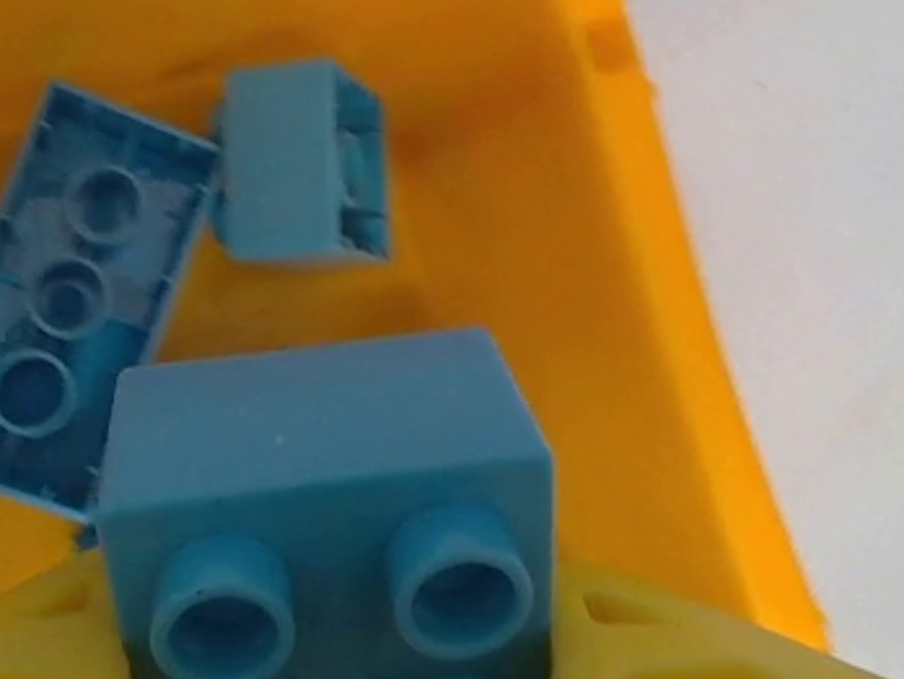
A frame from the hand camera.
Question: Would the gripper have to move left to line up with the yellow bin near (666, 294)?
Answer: No

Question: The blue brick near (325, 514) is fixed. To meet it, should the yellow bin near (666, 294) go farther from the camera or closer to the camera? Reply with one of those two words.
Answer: Closer

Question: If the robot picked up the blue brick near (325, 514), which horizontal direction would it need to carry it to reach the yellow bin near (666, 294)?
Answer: Right

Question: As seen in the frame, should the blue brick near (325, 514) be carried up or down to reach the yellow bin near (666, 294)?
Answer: Up

